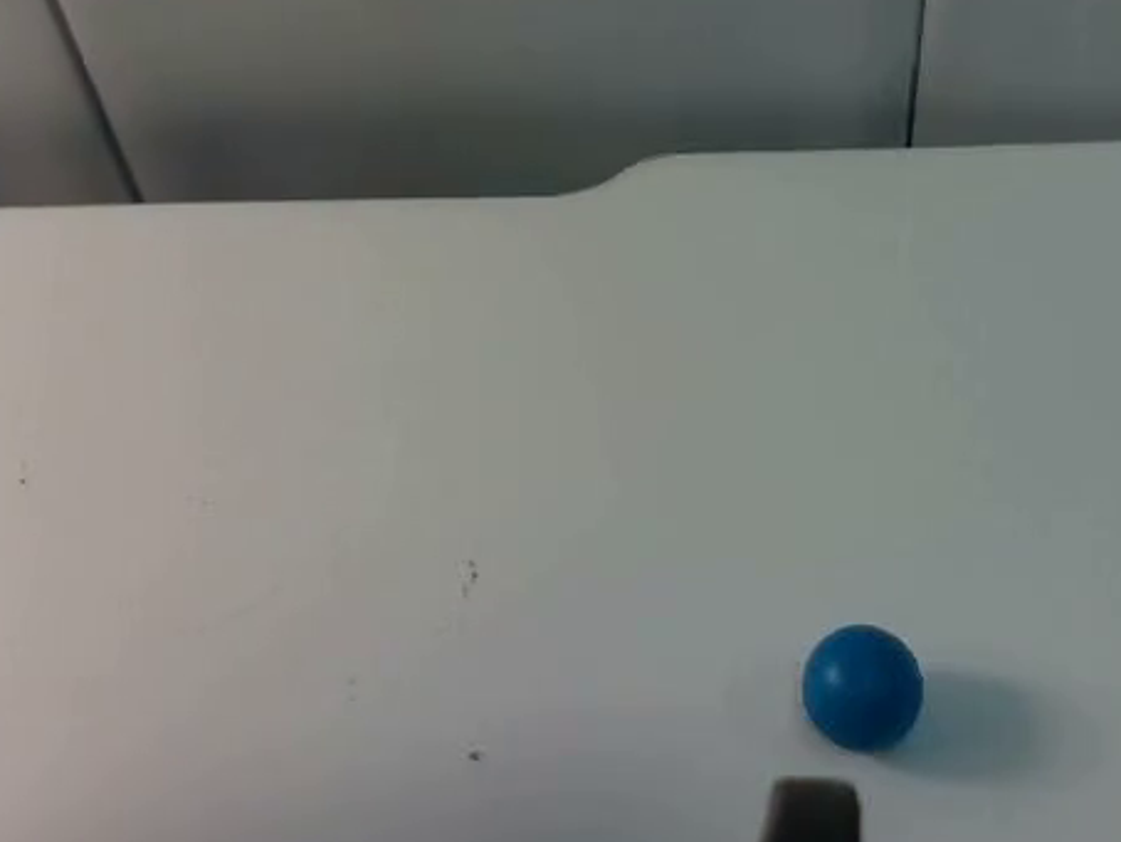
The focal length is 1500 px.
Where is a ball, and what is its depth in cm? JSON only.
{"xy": [862, 687], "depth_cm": 50.5}
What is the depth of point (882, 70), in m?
0.771
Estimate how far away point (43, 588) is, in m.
0.587
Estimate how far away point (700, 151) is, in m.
0.807
